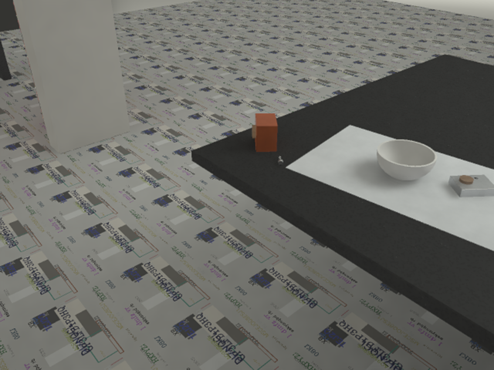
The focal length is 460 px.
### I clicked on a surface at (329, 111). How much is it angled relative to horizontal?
0°

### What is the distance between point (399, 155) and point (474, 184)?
6.4 inches

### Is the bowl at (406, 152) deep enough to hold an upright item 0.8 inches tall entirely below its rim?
yes

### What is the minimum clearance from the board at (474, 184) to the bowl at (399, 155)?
1.4 inches

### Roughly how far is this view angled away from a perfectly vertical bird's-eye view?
57°

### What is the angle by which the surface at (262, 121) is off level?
0°

